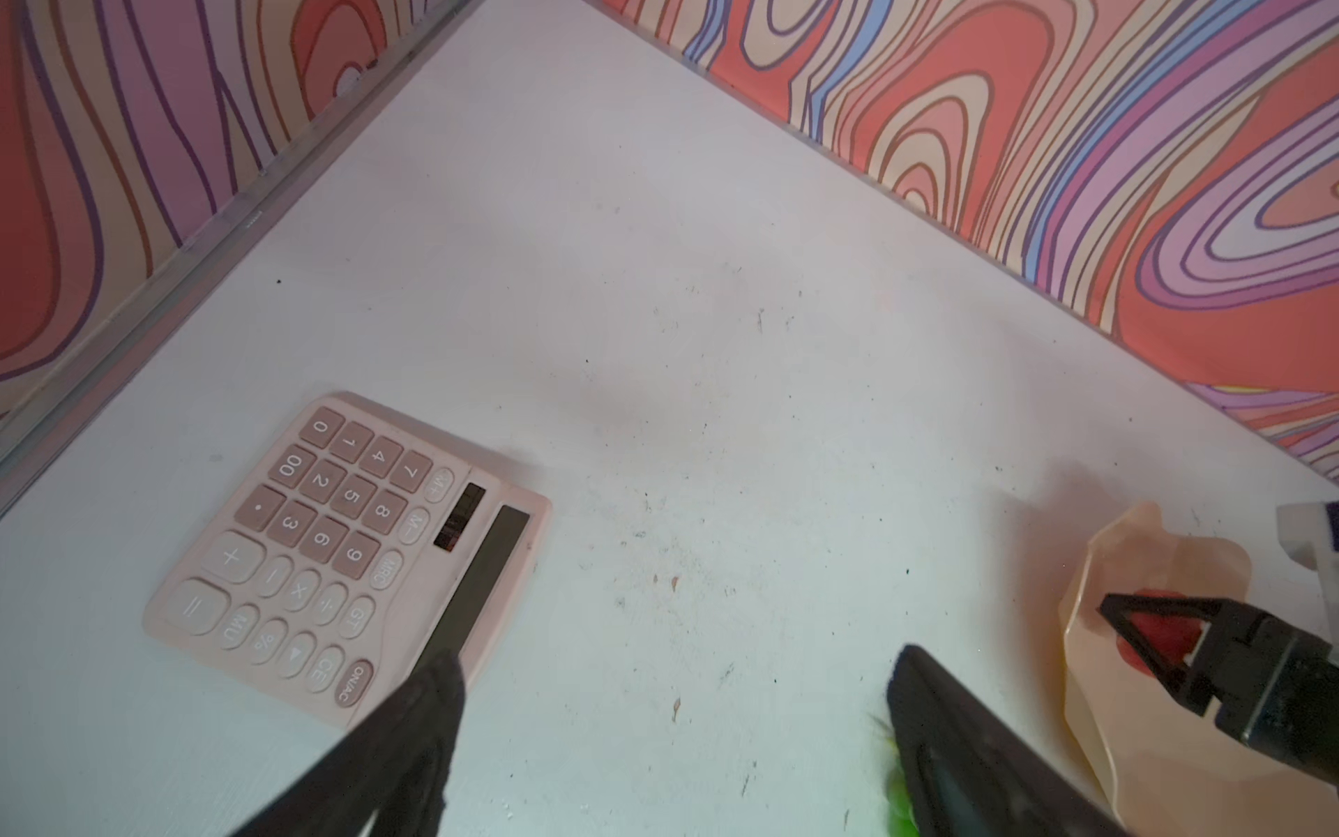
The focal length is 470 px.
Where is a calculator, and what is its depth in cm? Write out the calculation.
Pixel: (360, 562)
Endpoints: (229, 498), (497, 638)
Size in pixels = sqrt((497 - 229)^2 + (638 - 498)^2) = 302 px
True size ≈ 14.7 cm
Depth = focal length * true size / size in pixels = 470 * 14.7 / 302 = 22.9 cm
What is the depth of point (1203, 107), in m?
0.39
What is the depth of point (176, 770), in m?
0.20
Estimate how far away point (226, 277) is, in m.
0.27
